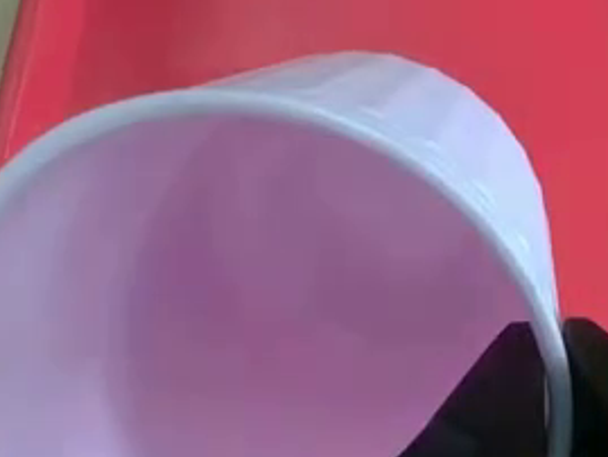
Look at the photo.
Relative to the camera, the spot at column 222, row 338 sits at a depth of 15 centimeters.
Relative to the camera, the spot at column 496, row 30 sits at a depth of 42 centimeters.
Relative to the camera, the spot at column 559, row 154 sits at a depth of 39 centimeters.
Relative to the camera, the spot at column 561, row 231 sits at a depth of 38 centimeters.
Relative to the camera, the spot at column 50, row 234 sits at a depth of 12 centimeters.
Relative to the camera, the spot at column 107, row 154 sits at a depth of 11 centimeters.
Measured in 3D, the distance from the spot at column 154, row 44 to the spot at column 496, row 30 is 19 centimeters.
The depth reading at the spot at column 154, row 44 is 40 centimeters.
